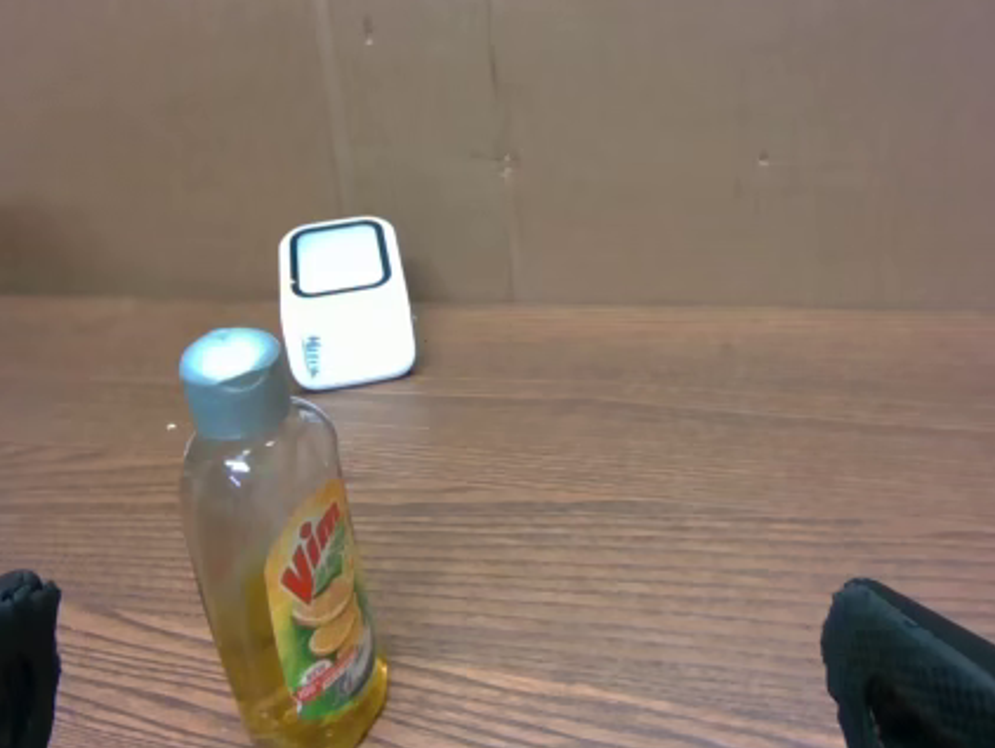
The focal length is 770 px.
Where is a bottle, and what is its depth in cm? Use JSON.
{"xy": [269, 539], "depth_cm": 23.9}
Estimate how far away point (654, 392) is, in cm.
49.8
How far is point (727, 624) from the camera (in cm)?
32.2
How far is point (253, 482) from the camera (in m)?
0.23
